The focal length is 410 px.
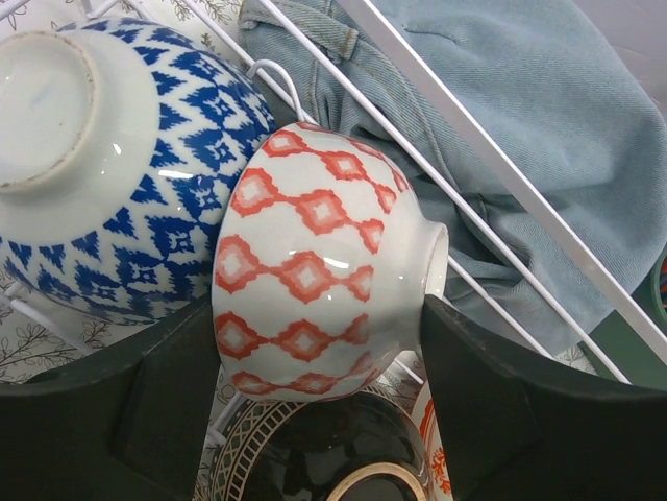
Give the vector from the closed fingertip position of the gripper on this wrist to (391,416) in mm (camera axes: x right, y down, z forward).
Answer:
(31, 56, 35)

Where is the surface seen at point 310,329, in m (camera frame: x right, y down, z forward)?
(-0.005, 0.022, 0.122)

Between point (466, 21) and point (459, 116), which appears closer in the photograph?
point (459, 116)

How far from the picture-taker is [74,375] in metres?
0.075

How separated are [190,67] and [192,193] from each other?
1.61 inches

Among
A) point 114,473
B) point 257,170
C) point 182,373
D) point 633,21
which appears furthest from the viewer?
point 633,21

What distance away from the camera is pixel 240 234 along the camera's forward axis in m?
0.120

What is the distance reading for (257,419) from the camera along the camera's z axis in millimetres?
178

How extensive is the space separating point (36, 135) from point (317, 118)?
0.117 meters

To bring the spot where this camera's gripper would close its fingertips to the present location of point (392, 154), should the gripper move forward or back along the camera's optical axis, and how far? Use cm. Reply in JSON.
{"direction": "forward", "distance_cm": 5.2}

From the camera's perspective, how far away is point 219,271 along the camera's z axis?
4.79 inches

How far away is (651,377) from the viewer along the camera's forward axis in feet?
0.915

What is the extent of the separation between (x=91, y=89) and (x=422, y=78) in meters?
0.109

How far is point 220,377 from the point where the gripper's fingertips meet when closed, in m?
0.101

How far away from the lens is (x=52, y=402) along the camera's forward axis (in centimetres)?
5.5

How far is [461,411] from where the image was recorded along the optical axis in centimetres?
10.4

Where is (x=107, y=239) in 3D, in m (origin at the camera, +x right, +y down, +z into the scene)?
(-0.063, -0.004, 0.117)

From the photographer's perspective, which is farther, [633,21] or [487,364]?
[633,21]

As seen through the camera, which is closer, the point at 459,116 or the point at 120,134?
the point at 120,134

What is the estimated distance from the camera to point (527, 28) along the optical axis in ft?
0.761

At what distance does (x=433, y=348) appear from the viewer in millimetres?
130

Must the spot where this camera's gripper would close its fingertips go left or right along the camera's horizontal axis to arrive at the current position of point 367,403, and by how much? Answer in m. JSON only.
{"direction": "right", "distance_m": 0.020}

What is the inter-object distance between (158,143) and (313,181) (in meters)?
0.046

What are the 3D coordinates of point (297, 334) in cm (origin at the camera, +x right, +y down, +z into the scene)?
(-0.8, 2.4, 12.2)

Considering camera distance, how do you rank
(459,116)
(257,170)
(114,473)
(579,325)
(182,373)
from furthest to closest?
(579,325) > (459,116) > (257,170) > (182,373) > (114,473)

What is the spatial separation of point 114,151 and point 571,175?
9.22 inches
